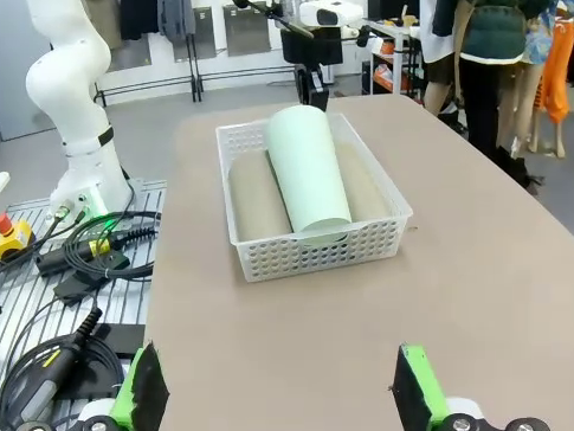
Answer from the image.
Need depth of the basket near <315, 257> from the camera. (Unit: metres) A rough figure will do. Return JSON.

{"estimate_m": 0.49}

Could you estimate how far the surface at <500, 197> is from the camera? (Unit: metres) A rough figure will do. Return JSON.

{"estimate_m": 0.63}

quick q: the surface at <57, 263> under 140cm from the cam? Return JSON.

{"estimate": true}

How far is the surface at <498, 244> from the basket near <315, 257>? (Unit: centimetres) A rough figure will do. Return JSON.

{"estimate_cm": 26}

